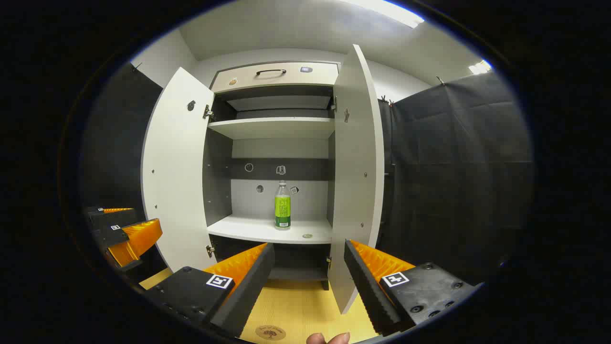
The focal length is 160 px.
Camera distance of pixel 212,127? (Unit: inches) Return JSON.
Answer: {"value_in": 18.4}
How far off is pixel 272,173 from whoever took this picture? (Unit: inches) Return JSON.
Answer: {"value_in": 28.9}
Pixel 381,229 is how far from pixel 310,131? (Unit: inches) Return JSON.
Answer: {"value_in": 42.0}
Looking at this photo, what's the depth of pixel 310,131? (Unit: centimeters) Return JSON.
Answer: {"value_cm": 60.9}
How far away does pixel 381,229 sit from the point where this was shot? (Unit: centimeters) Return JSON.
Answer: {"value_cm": 110.1}
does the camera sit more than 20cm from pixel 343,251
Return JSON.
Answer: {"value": true}
